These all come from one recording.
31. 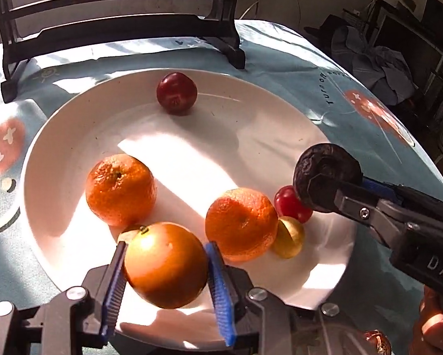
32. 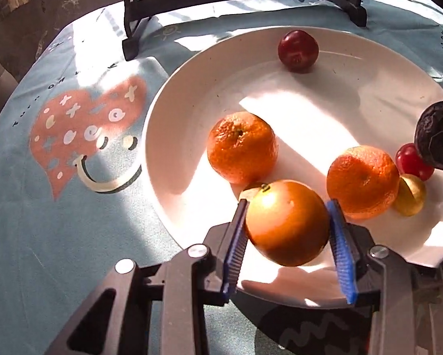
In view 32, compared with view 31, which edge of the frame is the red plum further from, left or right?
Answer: left
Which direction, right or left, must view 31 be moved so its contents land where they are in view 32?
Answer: right
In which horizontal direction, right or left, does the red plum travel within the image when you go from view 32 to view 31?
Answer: left
